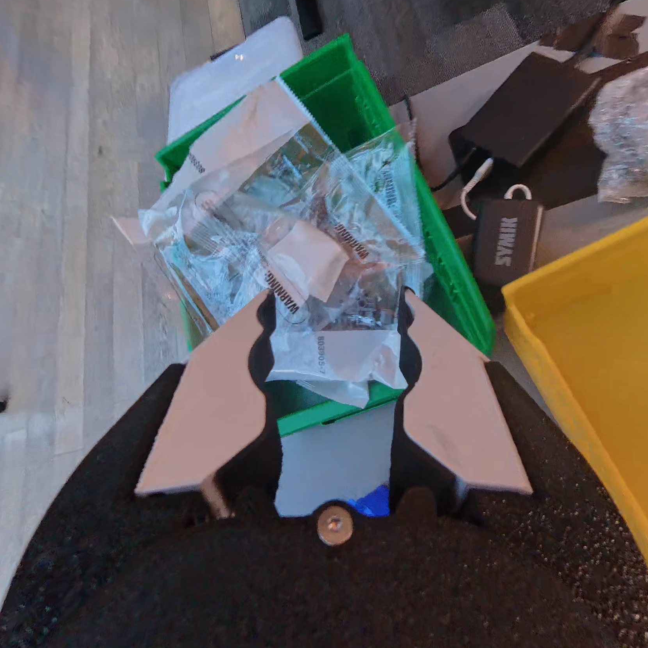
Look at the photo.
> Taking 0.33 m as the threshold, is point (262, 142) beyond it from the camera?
no
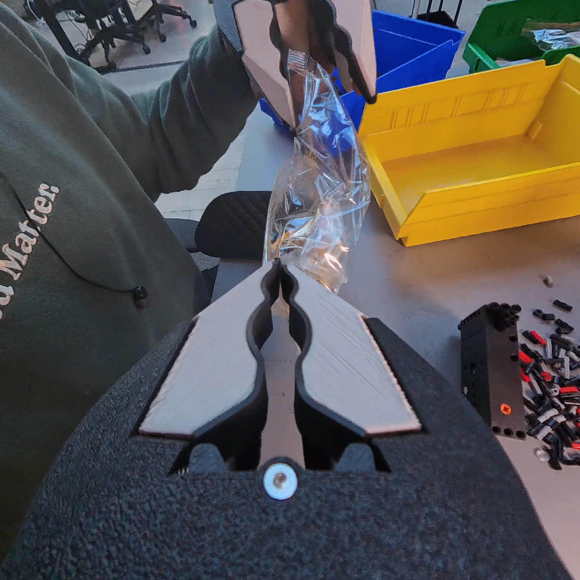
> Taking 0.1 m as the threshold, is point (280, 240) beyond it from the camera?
yes
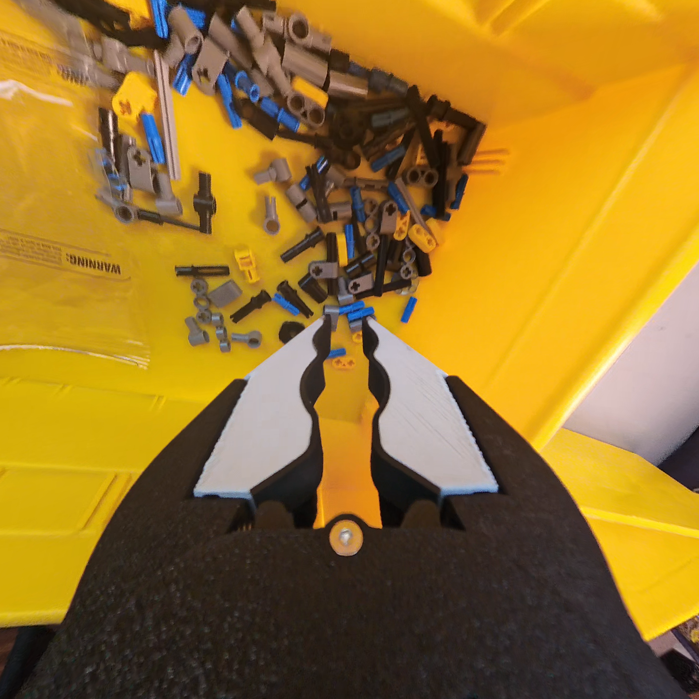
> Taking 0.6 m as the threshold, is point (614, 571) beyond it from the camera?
no
